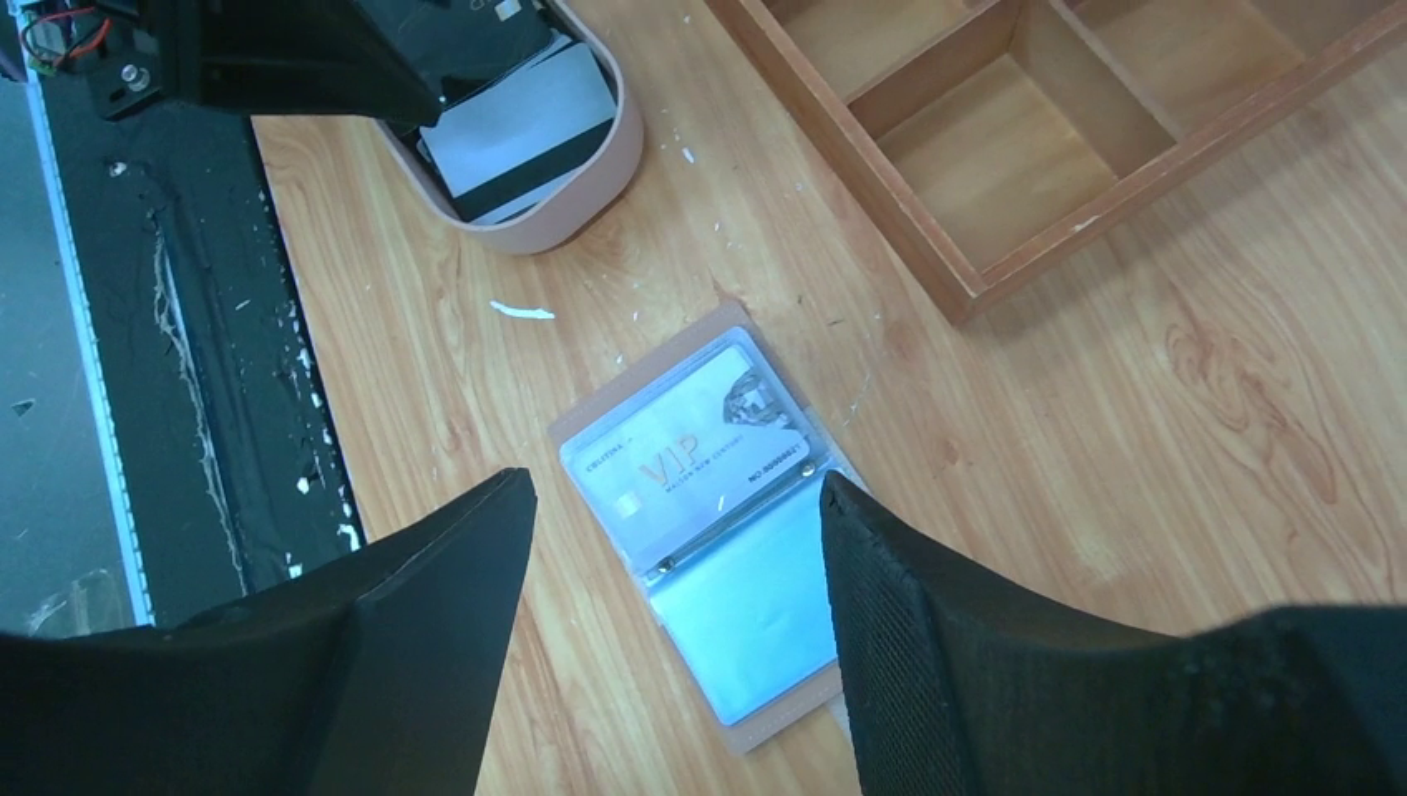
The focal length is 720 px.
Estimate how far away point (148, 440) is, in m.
0.37
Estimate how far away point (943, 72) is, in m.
0.29
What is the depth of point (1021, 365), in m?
0.29
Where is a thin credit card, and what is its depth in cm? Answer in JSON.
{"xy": [676, 468], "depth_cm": 29.5}
